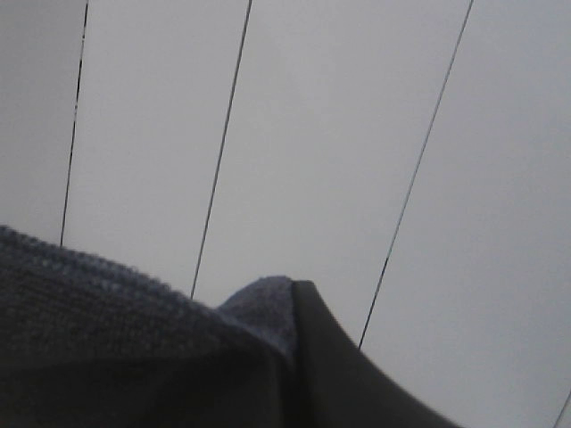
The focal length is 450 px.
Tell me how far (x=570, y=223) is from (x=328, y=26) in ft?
1.267

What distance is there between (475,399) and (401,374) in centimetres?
11.1

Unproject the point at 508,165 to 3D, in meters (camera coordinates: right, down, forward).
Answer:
(0.275, -0.041, 0.555)

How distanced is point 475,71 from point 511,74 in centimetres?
4.1

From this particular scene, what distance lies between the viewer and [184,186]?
0.635 metres

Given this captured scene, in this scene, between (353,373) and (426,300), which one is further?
(426,300)

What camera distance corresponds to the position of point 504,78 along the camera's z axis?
20.73 inches

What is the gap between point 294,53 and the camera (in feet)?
1.820

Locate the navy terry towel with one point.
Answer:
(108, 331)

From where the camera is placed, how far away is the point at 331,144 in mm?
581

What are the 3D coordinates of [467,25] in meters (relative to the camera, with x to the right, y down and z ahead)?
(0.208, -0.199, 0.517)

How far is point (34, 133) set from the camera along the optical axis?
0.645 meters

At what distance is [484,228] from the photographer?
1.911 feet

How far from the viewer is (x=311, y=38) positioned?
0.547 meters

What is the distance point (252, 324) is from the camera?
92mm

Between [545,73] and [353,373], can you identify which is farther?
[545,73]

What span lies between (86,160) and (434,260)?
50.9cm
